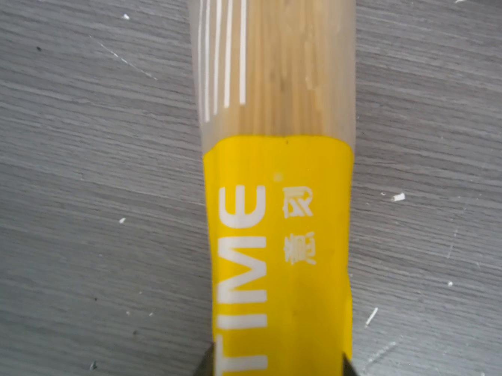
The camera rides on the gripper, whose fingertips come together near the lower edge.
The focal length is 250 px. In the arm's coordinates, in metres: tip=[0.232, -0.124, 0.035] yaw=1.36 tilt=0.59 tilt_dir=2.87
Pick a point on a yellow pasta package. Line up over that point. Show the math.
Yellow pasta package: at (277, 232)
Going straight down, the gripper lands at: (269, 359)
Offset right in the image ≈ 0.001 m
Offset up in the image ≈ 0.043 m
Image right, in the arm's axes = (cos(yaw), sin(yaw)) = (cos(1.36), sin(1.36)) = (0.209, 0.978)
Image up, in the arm's axes = (-sin(yaw), cos(yaw)) = (-0.978, 0.209)
Move = offset right × image right + offset up × image up = 0.001 × (0.209, 0.978) + 0.043 × (-0.978, 0.209) = (-0.042, 0.010) m
New position = tip + move = (0.232, -0.124) + (-0.042, 0.010) = (0.190, -0.114) m
Length of the move = √((-0.042)² + 0.010²) = 0.043 m
Lined up before the move (within 0.02 m)? 0.043 ≥ 0.02, so no
